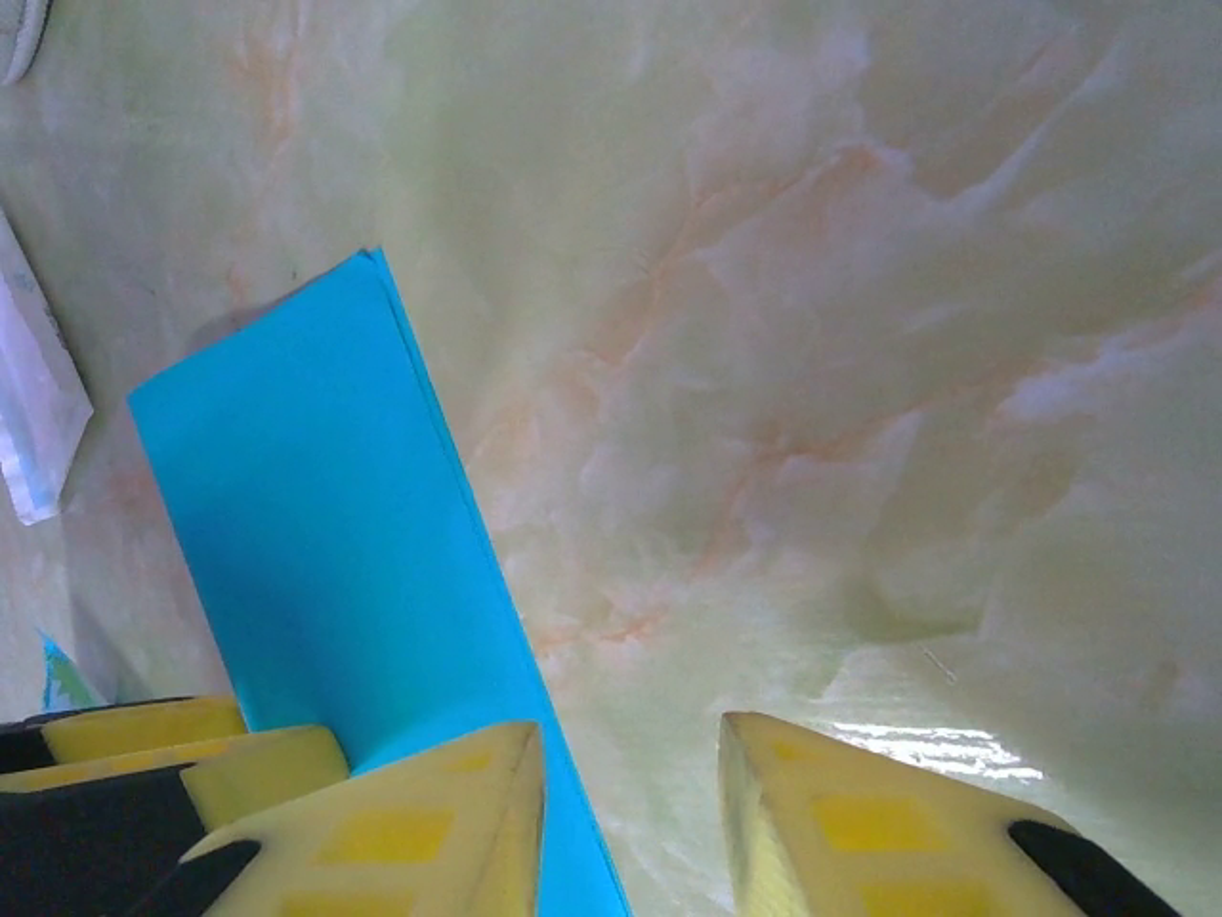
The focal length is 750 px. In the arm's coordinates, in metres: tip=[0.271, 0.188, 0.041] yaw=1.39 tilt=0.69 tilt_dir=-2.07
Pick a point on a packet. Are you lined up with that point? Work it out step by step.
Packet: at (29, 402)
Where the gripper would land if lowered straight down: (747, 656)
Gap right in the picture ≈ -0.286 m
Gap up in the picture ≈ 0.022 m
Picture right, in the arm's axes = (cos(yaw), sin(yaw)) = (cos(1.39), sin(1.39)) = (0.180, 0.984)
Picture up, in the arm's axes = (-sin(yaw), cos(yaw)) = (-0.984, 0.180)
Move = gap right * picture right + gap up * picture up = -0.286 * (0.180, 0.984) + 0.022 * (-0.984, 0.180) = (-0.073, -0.277) m
Target = tip + move = (0.271, 0.188) + (-0.073, -0.277) = (0.198, -0.089) m
Length of the move = sqrt((-0.073)^2 + (-0.277)^2) = 0.286 m
Lined up (within 0.02 m)? 0.286 >= 0.02, so no
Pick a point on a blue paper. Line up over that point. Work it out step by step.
Blue paper: at (325, 554)
Where the gripper would land if lowered straight down: (747, 656)
Gap right in the picture ≈ -0.102 m
Gap up in the picture ≈ -0.001 m
Picture right, in the arm's axes = (cos(yaw), sin(yaw)) = (cos(1.39), sin(1.39)) = (0.180, 0.984)
Picture up, in the arm's axes = (-sin(yaw), cos(yaw)) = (-0.984, 0.180)
Move = gap right * picture right + gap up * picture up = -0.102 * (0.180, 0.984) + (-0.001) * (-0.984, 0.180) = (-0.017, -0.101) m
Target = tip + move = (0.271, 0.188) + (-0.017, -0.101) = (0.254, 0.087) m
Length of the move = sqrt((-0.017)^2 + (-0.101)^2) = 0.102 m
Lined up to begin with (within 0.02 m)? 0.102 >= 0.02, so no
